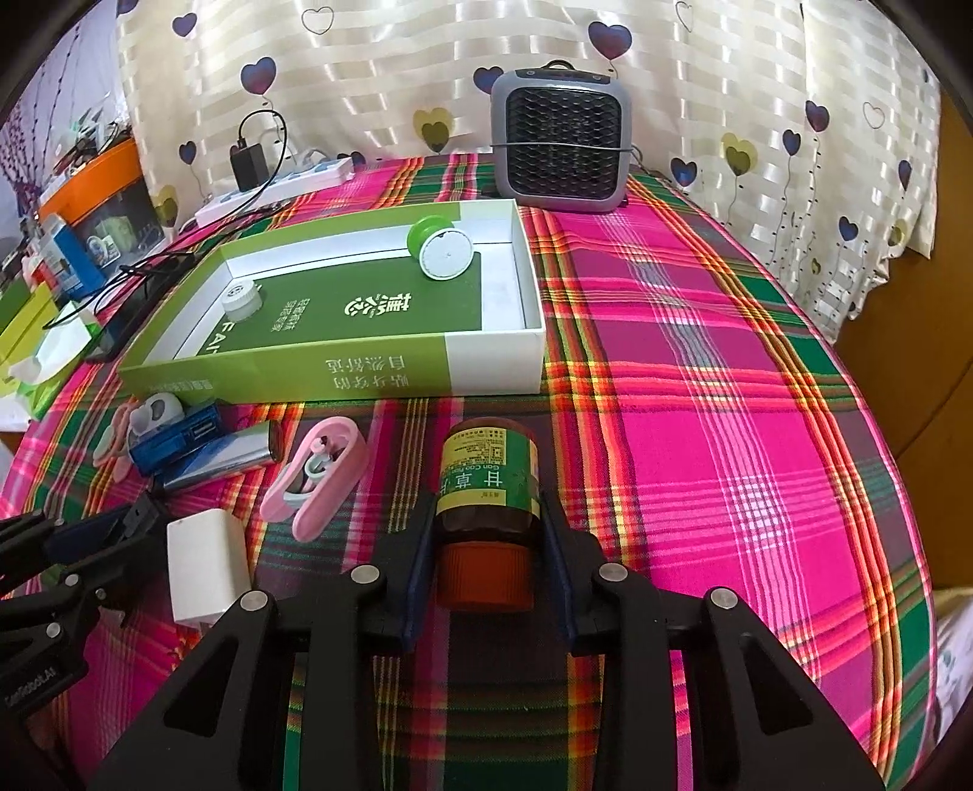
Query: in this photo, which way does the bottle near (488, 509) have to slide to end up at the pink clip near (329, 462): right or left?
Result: Left
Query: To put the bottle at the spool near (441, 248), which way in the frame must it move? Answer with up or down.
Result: Up
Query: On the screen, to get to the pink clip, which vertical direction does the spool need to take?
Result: Down
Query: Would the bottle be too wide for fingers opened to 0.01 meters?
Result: Yes
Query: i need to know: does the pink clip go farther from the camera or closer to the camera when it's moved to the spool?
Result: Farther
